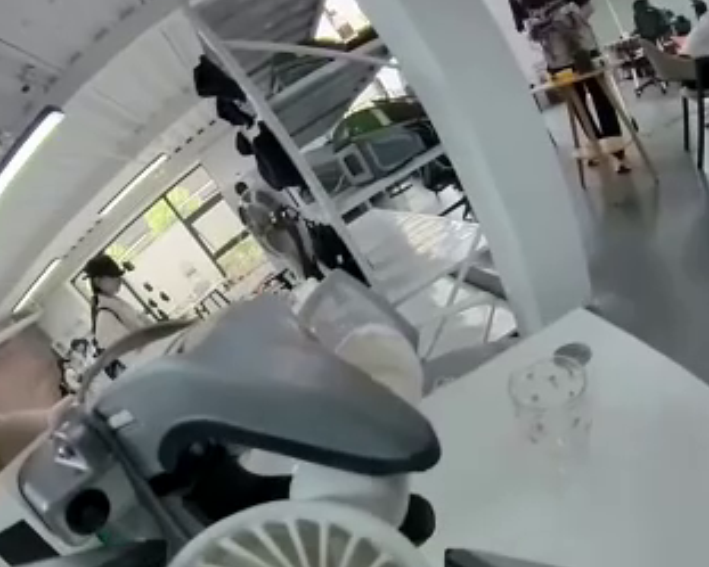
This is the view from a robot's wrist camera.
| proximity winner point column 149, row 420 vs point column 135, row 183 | point column 149, row 420 |
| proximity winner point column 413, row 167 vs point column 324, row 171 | point column 413, row 167 |
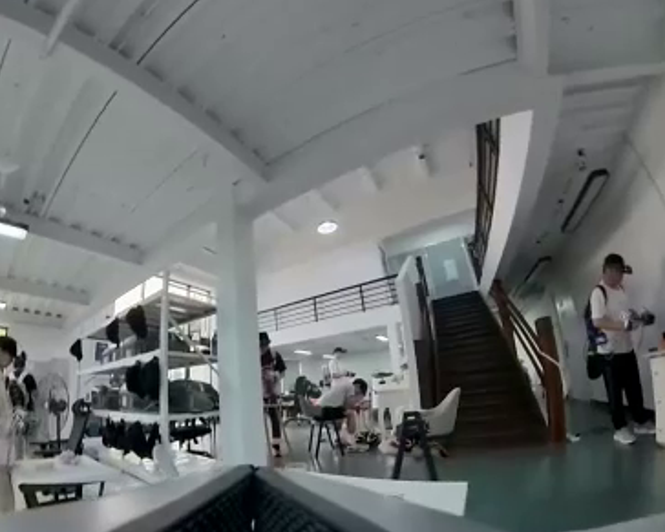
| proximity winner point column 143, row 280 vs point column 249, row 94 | point column 249, row 94 |
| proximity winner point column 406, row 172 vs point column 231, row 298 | point column 231, row 298 |
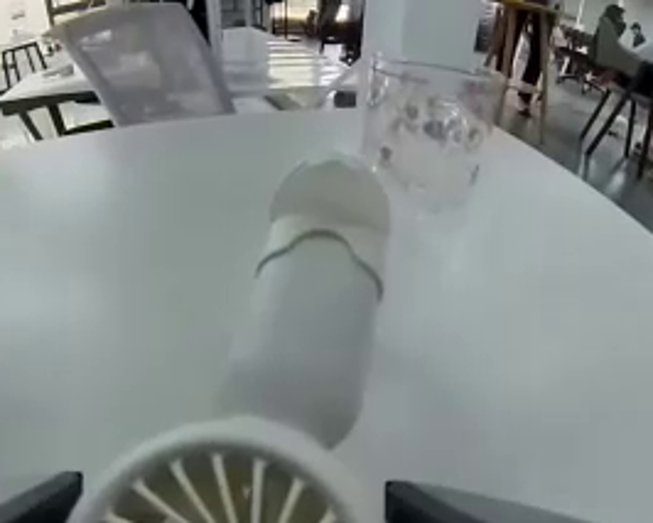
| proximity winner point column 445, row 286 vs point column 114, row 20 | point column 445, row 286 |
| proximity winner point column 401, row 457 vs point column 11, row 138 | point column 401, row 457 |
